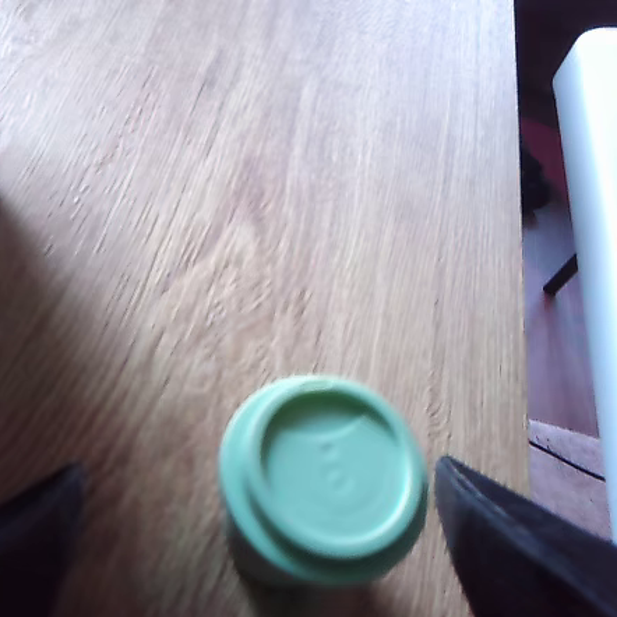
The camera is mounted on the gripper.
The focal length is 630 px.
Planning a pinch grasp on the upright mint green capsule: how wide is it? Answer: approx. 3.5 cm
For the wooden table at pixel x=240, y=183 and the upright mint green capsule, which is farther from the camera? Answer: the wooden table
